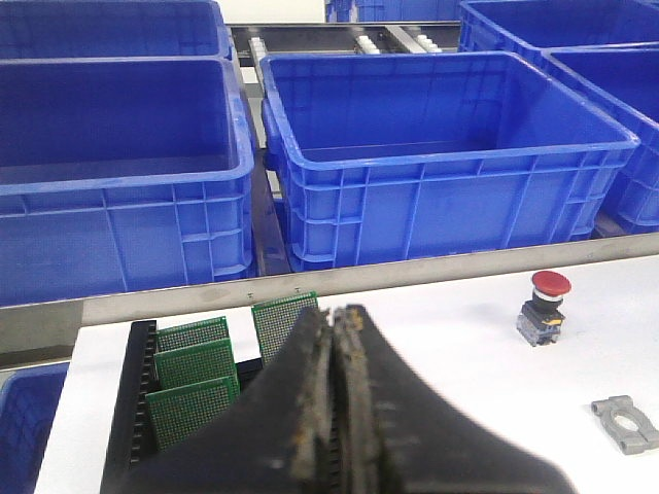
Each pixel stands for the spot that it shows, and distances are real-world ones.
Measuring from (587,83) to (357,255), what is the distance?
442 millimetres

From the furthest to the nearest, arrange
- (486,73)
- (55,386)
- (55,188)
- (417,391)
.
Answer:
(55,386)
(486,73)
(55,188)
(417,391)

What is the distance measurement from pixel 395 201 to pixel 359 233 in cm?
5.7

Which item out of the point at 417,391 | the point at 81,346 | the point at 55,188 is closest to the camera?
the point at 417,391

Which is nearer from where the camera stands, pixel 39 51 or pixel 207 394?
pixel 207 394

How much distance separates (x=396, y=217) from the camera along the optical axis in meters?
0.59

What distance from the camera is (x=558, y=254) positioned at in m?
0.68

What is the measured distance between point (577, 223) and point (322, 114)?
411 millimetres

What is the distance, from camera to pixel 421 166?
0.55m

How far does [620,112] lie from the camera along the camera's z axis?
2.249ft

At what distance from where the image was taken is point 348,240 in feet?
1.97

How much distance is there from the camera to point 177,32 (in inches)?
39.04

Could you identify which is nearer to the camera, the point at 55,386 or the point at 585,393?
the point at 585,393

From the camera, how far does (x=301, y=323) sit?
4.48 inches

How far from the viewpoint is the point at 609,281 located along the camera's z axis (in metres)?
0.65

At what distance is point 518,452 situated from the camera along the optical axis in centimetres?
6.2

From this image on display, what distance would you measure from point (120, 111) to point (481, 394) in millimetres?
620

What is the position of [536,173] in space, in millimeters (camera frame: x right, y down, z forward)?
(242, -60, 595)

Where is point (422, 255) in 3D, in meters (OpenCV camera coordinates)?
(0.118, 0.041, 0.648)

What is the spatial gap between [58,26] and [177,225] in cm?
65.0

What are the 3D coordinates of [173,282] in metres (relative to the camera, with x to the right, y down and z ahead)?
(-0.180, 0.067, 0.581)

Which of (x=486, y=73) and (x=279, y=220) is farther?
(x=486, y=73)

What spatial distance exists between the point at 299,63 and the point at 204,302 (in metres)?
0.39
